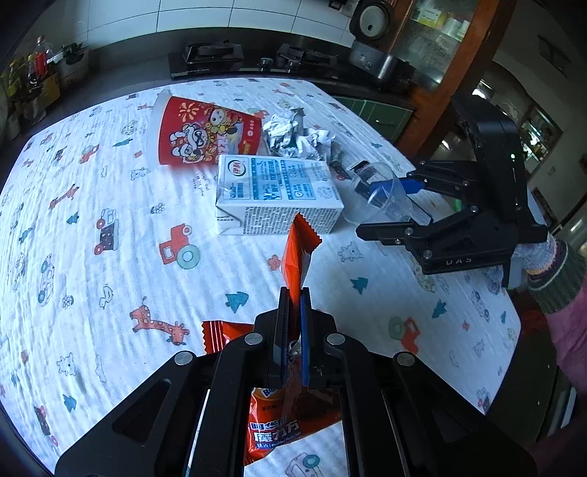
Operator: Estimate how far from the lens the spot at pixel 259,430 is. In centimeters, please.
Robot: roughly 8.4cm
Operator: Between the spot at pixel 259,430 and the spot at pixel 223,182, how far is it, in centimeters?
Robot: roughly 17.1cm
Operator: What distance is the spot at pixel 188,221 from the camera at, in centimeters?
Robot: roughly 19.1cm
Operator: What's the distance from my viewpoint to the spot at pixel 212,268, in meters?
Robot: roughly 0.173m
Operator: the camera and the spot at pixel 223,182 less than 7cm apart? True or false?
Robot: false
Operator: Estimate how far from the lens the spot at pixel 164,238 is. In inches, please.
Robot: roughly 6.9in
